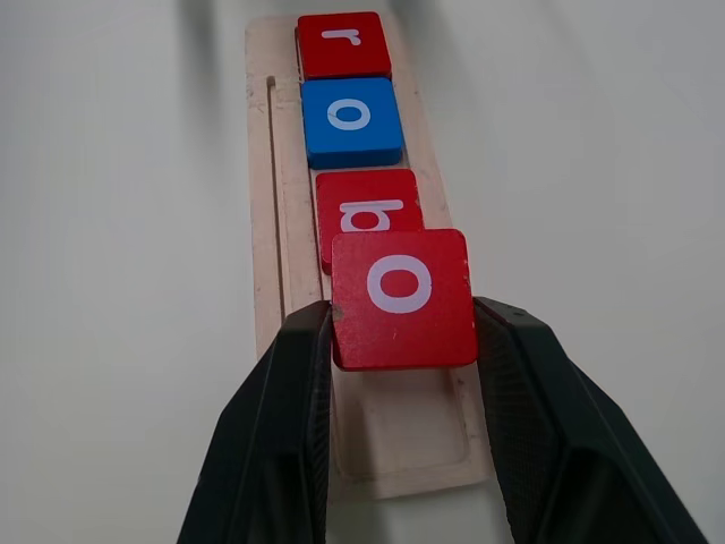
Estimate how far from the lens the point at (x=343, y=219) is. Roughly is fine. That's 5 in.
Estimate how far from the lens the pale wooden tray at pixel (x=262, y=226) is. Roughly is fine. That's 5 in.
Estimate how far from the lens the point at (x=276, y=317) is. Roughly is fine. That's 5 in.
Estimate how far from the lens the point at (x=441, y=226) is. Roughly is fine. That's 5 in.
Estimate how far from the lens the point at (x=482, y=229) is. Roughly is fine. That's 5 in.
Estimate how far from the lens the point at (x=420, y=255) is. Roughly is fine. That's 4 in.
